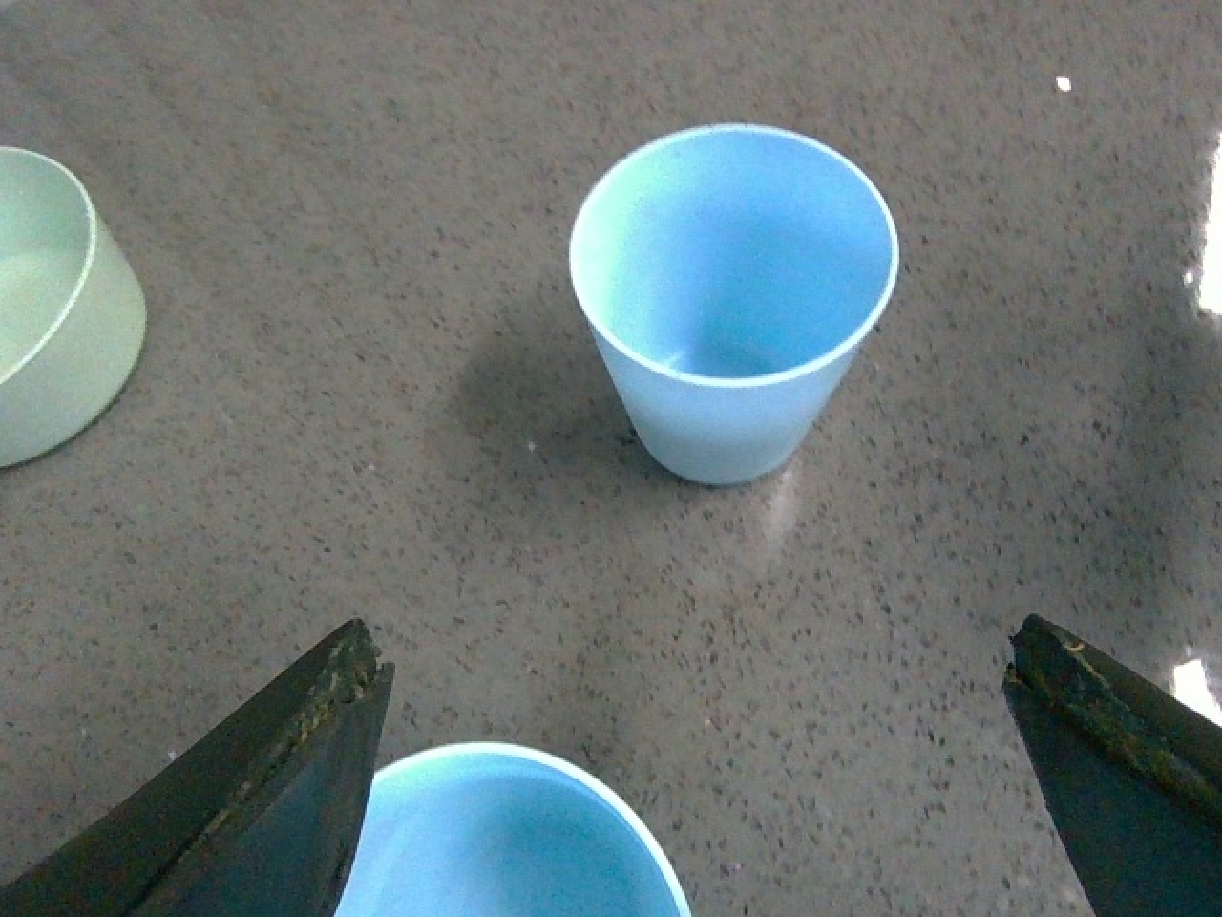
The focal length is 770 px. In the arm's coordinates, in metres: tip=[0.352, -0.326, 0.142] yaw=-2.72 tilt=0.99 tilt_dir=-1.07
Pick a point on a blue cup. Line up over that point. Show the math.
Blue cup: pixel (736, 249)
Spot straight below the gripper: (683, 743)
Error right in the image ~ 0.019 m
Error up in the image ~ 0.127 m
Image right, in the arm's axes = (cos(yaw), sin(yaw)) = (cos(-2.72), sin(-2.72)) = (-0.912, -0.409)
Image up, in the arm's axes = (-sin(yaw), cos(yaw)) = (0.409, -0.912)
Move = error right * image right + error up * image up = 0.019 * (-0.912, -0.409) + 0.127 * (0.409, -0.912) = (0.035, -0.124) m
Target = tip + move = (0.352, -0.326) + (0.035, -0.124) = (0.387, -0.450) m
Length of the move = sqrt(0.035**2 + (-0.124)**2) = 0.129 m
Lined up to begin with (within 0.02 m)? 0.129 >= 0.02, so no
